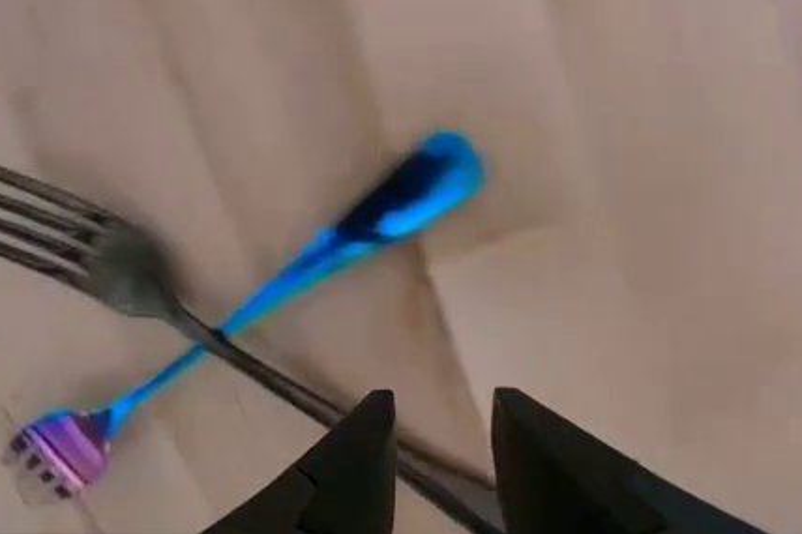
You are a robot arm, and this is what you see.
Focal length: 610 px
**After a horizontal flip (left swapped with right), which half of the image would the blue fork seen at x=250, y=304 be in, right or left?
A) right B) left**
A

**Which way would a fan aimed from the blue fork seen at x=250, y=304 at the dark fork seen at x=81, y=248 push the air, right or left as seen by the camera?
A) left B) right**
A

